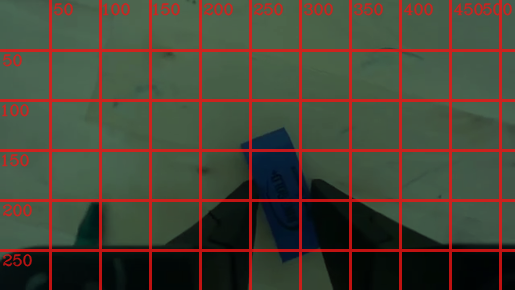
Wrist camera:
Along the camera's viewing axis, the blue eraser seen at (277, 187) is 4 inches out.
